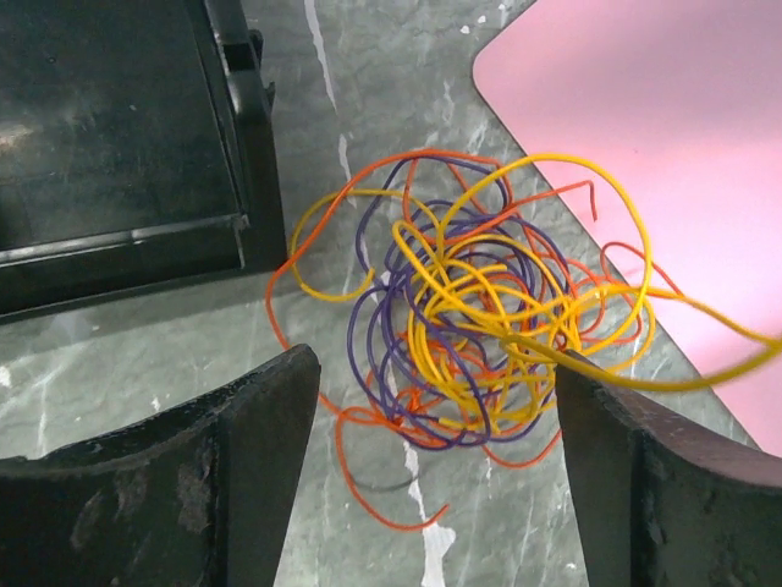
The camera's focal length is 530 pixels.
Question: If the left and right halves of the photo were swapped, would the part of the pink clipboard near column 686, row 91 end up in the right half?
Answer: no

Question: Relative to the pink clipboard near column 686, row 91, is steering to the right a move toward or away from it?
Answer: toward

